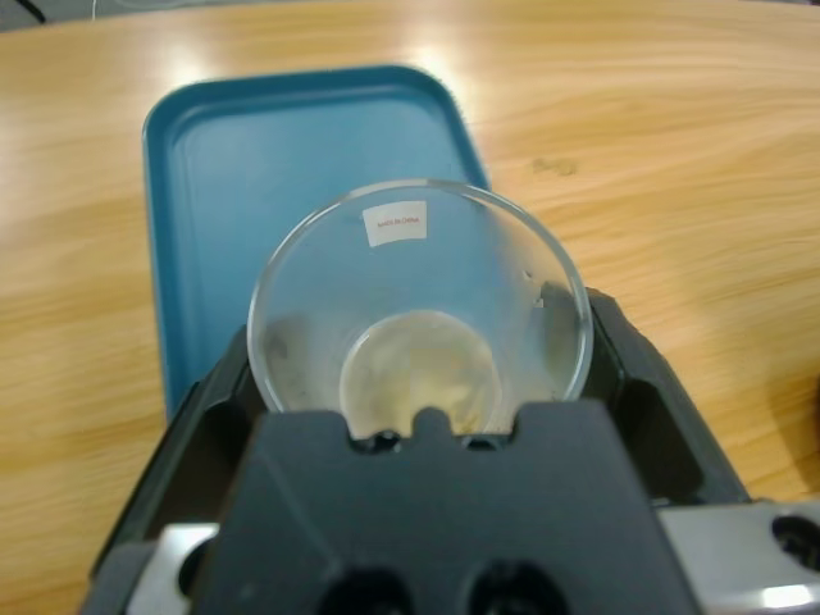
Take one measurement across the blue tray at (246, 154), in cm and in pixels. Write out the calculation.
Real size ≈ 18.5 cm
Edge pixels: (152, 267), (421, 73)
Apparent size = √((421 − 152)² + (267 − 73)²) = 332 px
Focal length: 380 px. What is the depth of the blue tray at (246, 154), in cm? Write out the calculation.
Distance = focal length × real size ÷ apparent size = 380 × 18.5 ÷ 332 = 21.2 cm
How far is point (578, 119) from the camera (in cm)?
25.3
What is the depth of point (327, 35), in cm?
25.0
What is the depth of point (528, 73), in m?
0.262
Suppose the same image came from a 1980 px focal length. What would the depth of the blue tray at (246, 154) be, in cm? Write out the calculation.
Distance = focal length × real size ÷ apparent size = 1980 × 18.5 ÷ 332 = 110.3 cm
